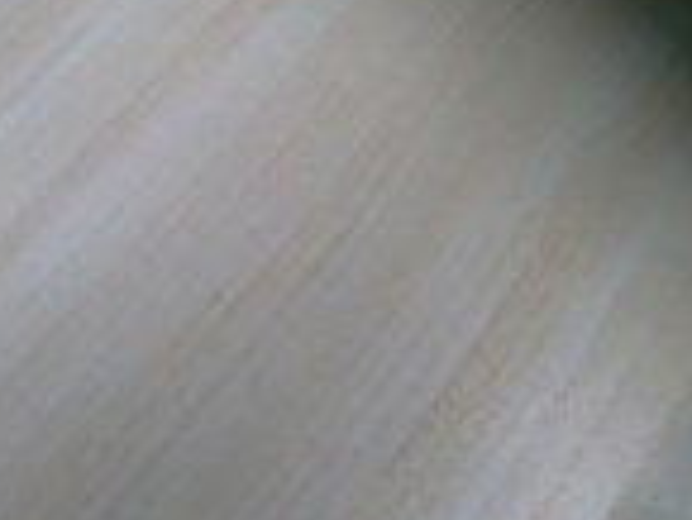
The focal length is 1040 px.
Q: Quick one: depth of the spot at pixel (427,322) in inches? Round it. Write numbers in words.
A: four inches
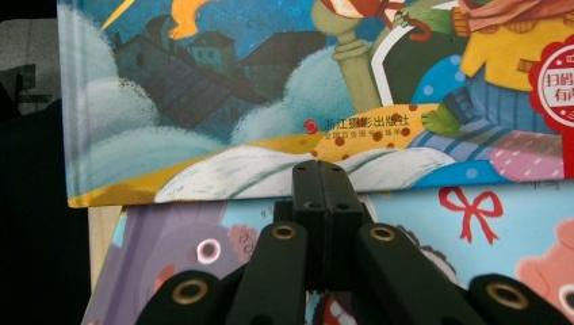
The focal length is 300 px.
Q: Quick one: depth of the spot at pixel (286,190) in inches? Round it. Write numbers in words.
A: five inches
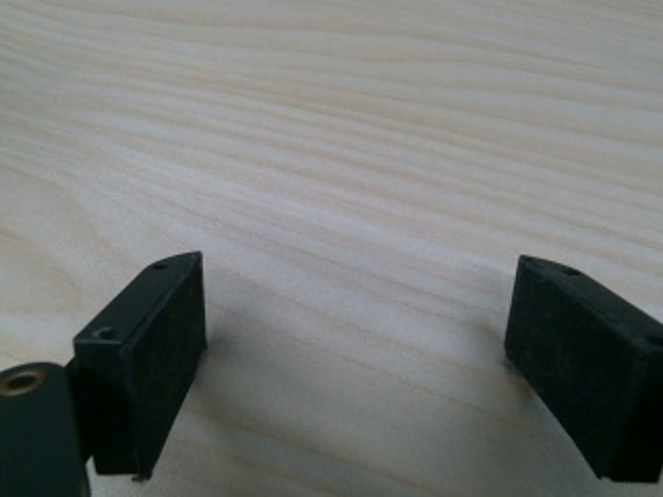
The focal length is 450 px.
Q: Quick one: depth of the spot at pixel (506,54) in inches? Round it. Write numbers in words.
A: six inches
